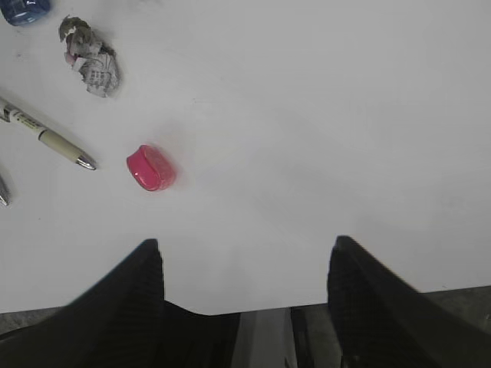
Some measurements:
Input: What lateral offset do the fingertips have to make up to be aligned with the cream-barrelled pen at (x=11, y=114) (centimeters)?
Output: About 20.0 centimeters to the left, I think.
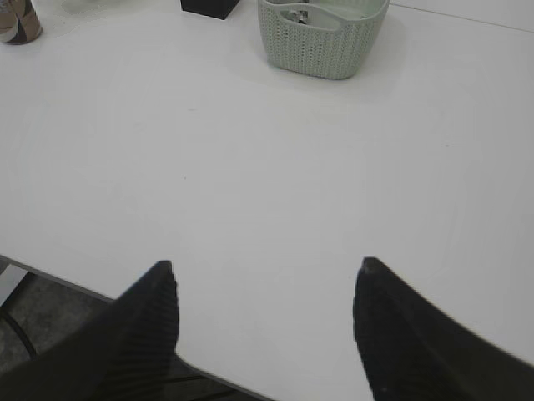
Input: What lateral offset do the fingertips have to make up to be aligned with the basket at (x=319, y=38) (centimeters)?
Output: About 7.1 centimeters to the right, I think.
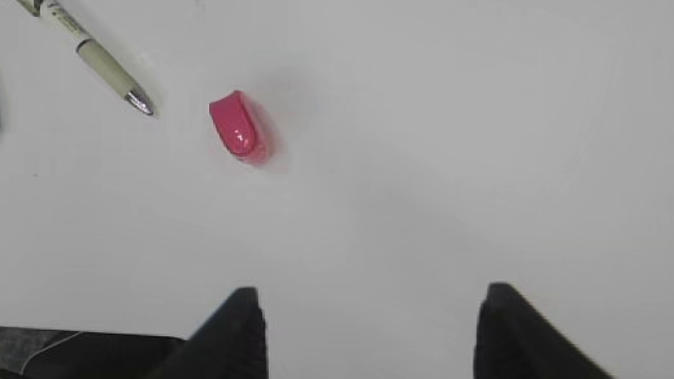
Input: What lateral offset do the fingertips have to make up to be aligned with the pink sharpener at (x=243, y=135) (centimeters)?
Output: About 6.0 centimeters to the left, I think.
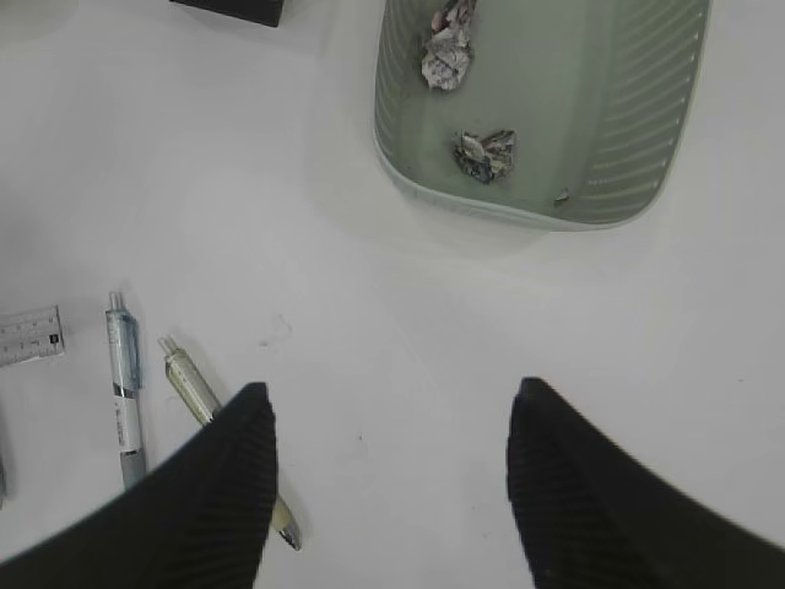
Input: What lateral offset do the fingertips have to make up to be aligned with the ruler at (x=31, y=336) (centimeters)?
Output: About 21.3 centimeters to the left, I think.
